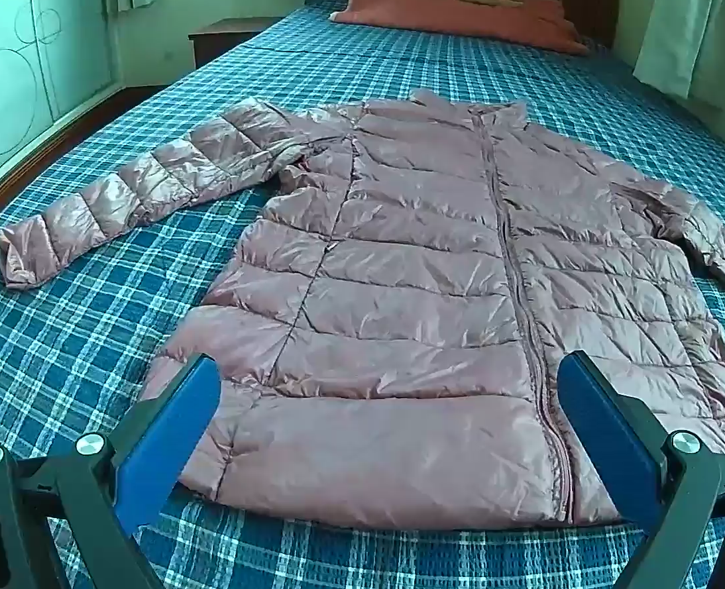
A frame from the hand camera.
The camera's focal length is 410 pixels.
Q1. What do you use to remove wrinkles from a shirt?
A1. An iron

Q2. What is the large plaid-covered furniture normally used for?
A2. Sleeping on

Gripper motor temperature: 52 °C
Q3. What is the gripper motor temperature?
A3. The gripper motor temperature is 52 °C.

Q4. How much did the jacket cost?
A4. Can't tell from the photo

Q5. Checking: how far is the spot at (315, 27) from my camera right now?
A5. 128.1cm

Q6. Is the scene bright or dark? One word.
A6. Bright

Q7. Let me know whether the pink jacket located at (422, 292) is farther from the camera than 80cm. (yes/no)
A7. No

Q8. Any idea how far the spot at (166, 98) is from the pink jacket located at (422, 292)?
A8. 68.7cm

